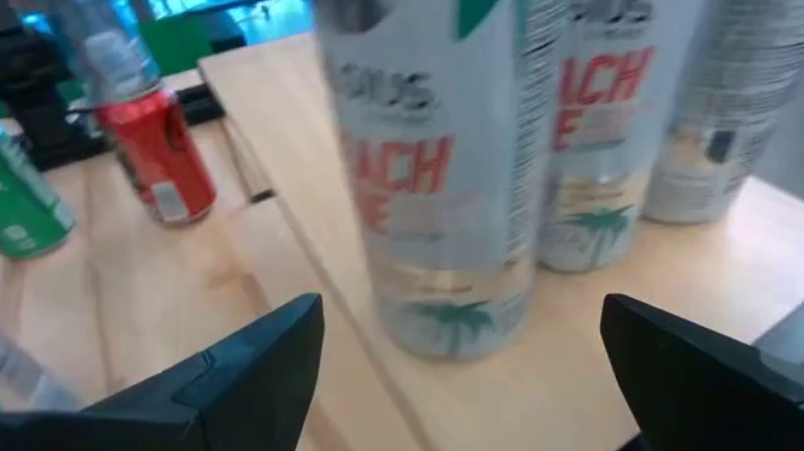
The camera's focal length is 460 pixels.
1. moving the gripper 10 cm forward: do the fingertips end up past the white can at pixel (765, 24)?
Yes
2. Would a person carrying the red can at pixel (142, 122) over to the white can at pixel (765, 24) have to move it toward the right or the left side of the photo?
Right
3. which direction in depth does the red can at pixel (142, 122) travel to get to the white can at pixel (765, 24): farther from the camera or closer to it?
Closer
